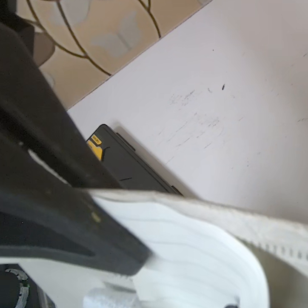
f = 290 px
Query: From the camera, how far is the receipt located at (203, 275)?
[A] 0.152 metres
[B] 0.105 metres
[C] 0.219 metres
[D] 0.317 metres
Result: [B] 0.105 metres
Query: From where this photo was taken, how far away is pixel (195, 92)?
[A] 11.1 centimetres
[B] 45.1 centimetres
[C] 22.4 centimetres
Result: [B] 45.1 centimetres
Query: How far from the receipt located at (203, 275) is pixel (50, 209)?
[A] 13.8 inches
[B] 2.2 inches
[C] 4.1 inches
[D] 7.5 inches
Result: [B] 2.2 inches
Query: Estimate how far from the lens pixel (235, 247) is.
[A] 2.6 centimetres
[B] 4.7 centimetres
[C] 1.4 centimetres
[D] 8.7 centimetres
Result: [D] 8.7 centimetres
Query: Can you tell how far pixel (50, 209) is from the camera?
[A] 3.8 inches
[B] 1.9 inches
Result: [A] 3.8 inches
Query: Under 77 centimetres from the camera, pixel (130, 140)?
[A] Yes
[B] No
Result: [A] Yes
